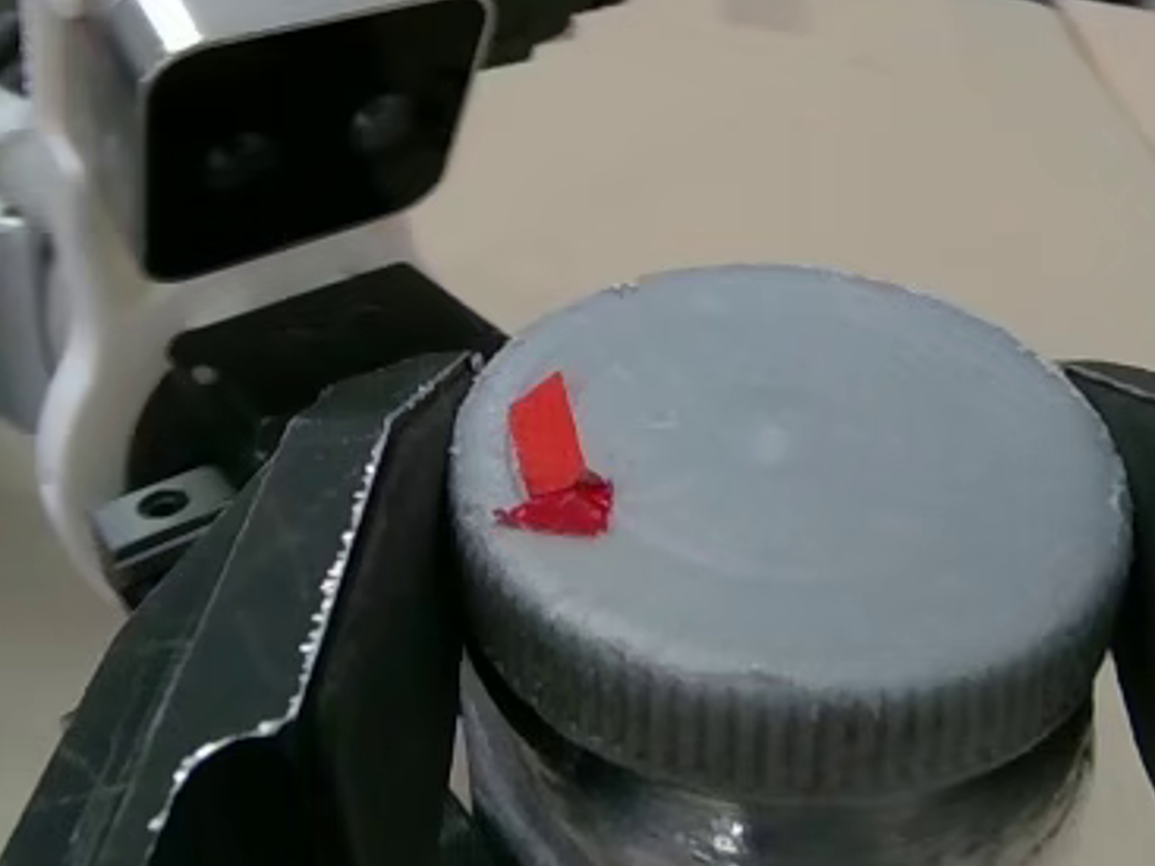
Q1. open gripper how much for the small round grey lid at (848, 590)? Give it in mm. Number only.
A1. 44

